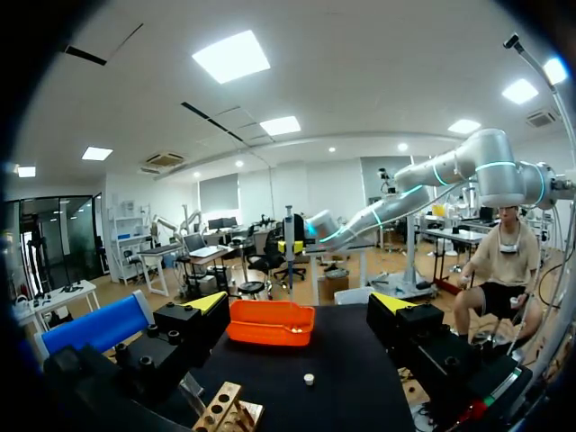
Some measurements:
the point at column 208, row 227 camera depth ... 5628 millimeters.
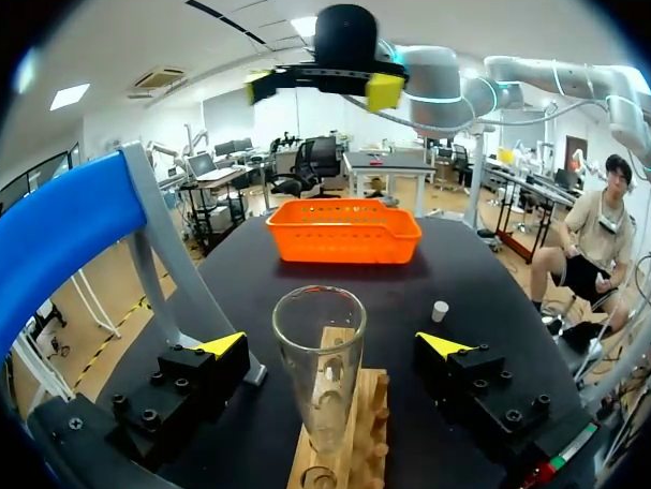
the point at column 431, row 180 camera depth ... 4289 millimeters.
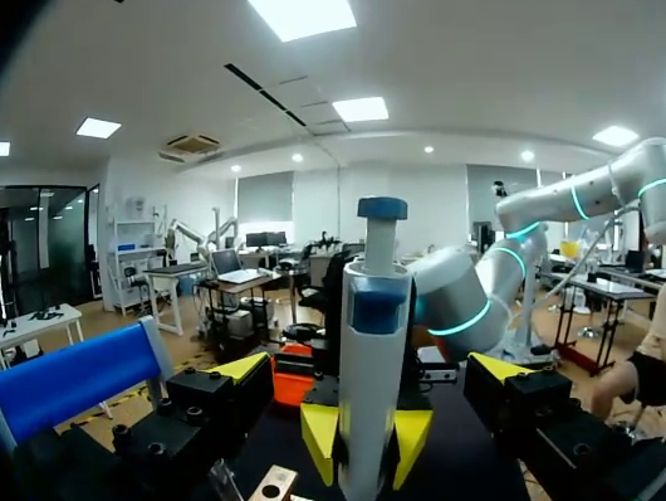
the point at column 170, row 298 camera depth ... 4138 millimeters.
